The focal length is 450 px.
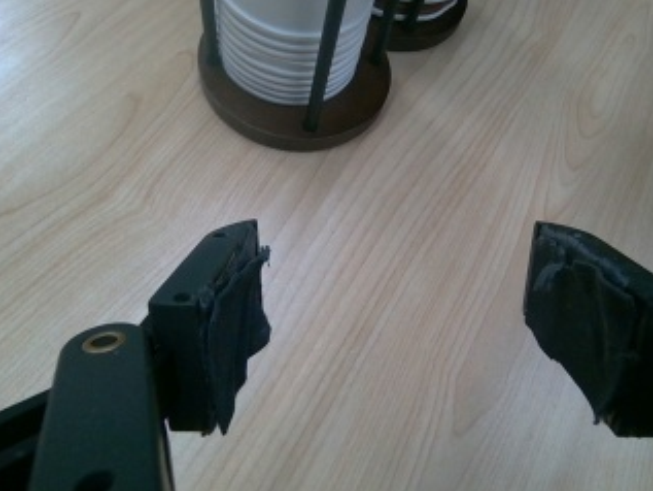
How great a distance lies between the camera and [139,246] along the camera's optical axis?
204 millimetres

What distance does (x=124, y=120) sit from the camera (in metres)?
0.23

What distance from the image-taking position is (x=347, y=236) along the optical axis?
221 millimetres

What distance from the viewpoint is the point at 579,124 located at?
27.8cm

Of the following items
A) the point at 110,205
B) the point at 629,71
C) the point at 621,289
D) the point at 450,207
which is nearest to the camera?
the point at 621,289

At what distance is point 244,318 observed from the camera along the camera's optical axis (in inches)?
3.52

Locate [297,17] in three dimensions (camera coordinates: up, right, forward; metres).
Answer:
(0.096, -0.012, 0.188)

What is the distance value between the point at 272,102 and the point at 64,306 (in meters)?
0.14

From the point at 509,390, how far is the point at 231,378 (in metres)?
0.16

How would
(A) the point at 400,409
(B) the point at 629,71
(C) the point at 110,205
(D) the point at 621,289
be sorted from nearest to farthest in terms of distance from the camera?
(D) the point at 621,289 < (A) the point at 400,409 < (C) the point at 110,205 < (B) the point at 629,71

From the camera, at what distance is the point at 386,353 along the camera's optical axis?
0.655ft

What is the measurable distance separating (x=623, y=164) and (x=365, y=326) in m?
0.20

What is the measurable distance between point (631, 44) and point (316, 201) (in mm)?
283

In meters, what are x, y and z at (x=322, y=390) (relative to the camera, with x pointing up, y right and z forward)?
(-0.062, -0.001, 0.189)

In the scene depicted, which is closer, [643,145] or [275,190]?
[275,190]

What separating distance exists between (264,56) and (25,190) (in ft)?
0.41

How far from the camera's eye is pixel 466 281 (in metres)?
0.22

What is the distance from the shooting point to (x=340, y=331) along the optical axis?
0.20 metres

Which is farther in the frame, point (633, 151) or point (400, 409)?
point (633, 151)

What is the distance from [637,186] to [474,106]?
11.2cm

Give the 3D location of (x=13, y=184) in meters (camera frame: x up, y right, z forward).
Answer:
(0.028, -0.142, 0.209)

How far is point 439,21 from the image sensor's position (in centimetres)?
27.6

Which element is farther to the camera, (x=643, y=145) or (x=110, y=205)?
(x=643, y=145)
